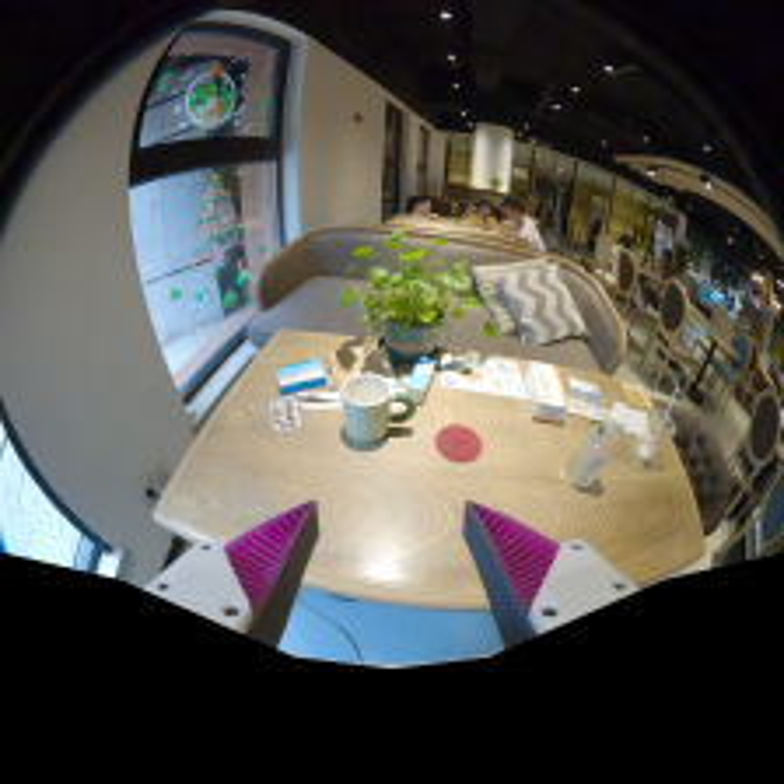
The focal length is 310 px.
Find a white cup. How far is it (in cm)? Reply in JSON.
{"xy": [372, 407], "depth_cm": 49.0}
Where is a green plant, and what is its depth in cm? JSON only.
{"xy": [414, 288], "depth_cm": 61.5}
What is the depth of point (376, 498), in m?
0.460
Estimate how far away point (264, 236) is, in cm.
154.7
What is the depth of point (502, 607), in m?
0.081
